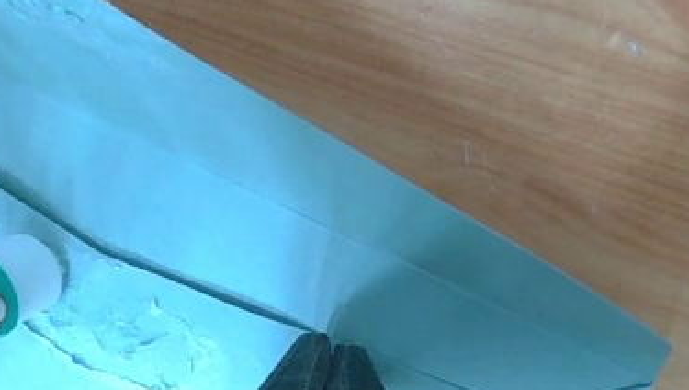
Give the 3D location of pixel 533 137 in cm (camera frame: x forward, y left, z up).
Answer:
(12.2, -2.9, 0.9)

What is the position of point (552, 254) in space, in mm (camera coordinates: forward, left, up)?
(126, -34, -10)

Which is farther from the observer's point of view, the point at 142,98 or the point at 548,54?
the point at 142,98

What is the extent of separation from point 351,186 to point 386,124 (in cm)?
1.3

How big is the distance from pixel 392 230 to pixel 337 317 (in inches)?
0.87

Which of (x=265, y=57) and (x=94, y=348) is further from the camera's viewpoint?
(x=94, y=348)

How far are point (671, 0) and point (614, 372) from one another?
0.193ft

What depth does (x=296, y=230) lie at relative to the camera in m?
0.147

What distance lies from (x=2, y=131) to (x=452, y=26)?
10.3cm

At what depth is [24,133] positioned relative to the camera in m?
0.169

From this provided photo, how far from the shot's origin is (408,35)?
0.416ft

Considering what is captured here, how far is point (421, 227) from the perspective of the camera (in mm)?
135

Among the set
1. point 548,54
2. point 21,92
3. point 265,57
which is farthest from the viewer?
point 21,92

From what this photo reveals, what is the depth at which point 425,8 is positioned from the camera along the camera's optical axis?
4.90 inches

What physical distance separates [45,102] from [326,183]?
65 mm

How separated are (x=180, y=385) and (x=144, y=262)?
0.029 meters

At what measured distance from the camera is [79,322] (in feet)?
0.586

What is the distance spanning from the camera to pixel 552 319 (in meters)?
0.130

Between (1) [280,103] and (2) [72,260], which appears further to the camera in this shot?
(2) [72,260]

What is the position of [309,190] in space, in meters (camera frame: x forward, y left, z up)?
(0.143, 0.006, 0.001)

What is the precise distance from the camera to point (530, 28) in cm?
11.8

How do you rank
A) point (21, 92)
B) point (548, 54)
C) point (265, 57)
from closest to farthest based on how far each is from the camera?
1. point (548, 54)
2. point (265, 57)
3. point (21, 92)

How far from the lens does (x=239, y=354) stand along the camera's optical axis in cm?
16.1
